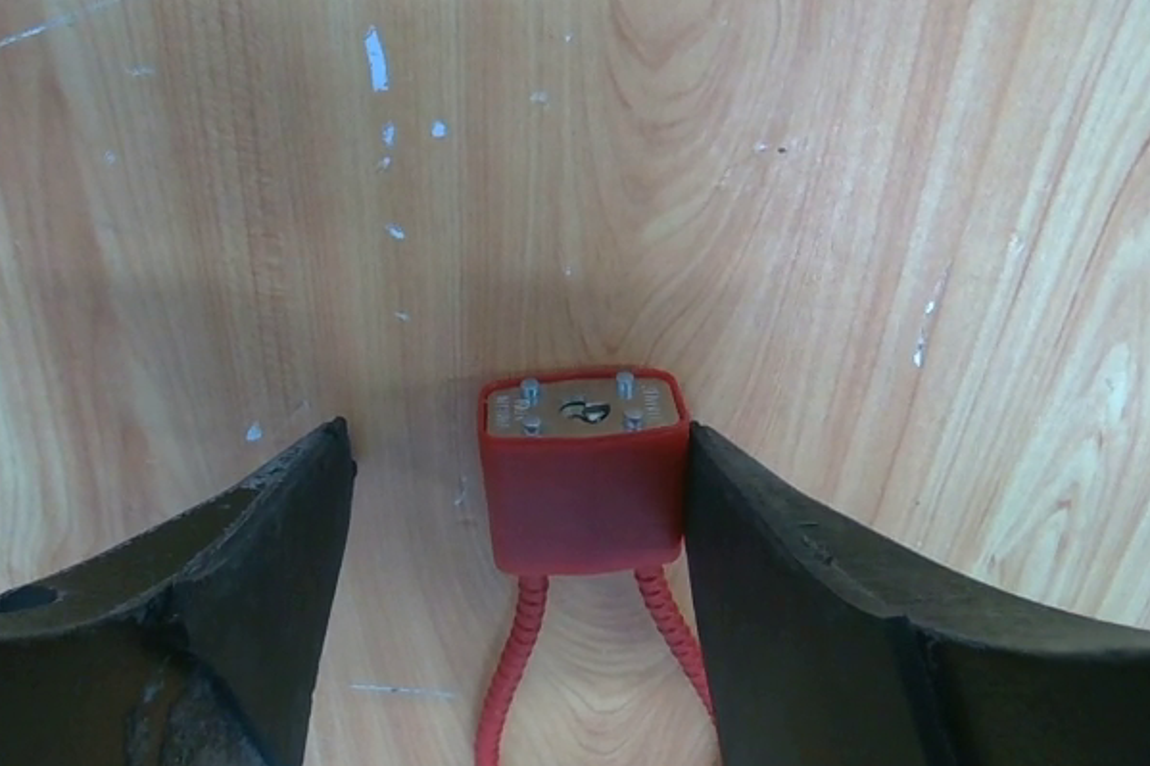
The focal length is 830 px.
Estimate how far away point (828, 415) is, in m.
0.152
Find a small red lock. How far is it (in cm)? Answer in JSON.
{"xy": [584, 429], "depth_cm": 13.4}
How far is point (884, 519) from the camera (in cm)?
16.3
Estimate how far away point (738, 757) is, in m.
0.109
